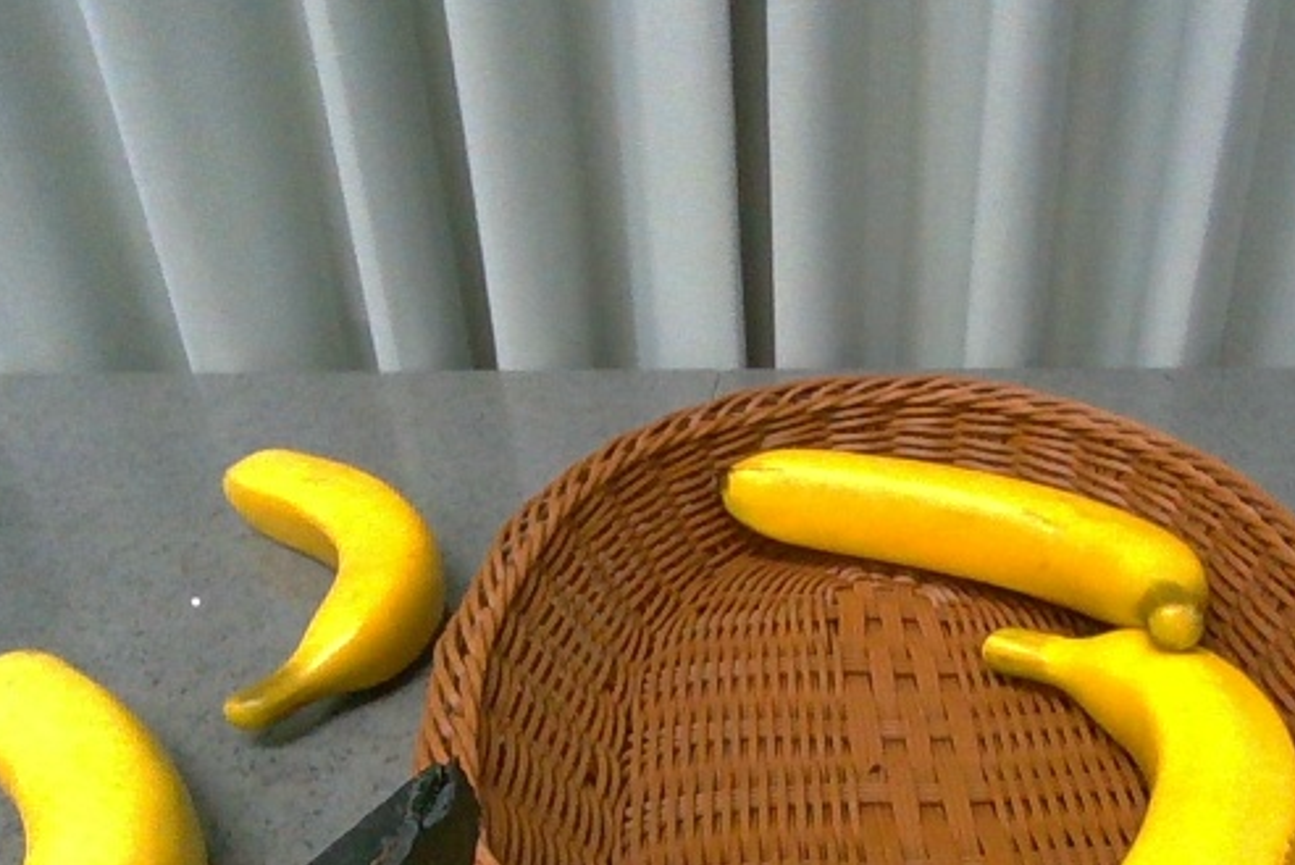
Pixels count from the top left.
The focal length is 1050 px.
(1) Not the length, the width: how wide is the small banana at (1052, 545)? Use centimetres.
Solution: 3.9
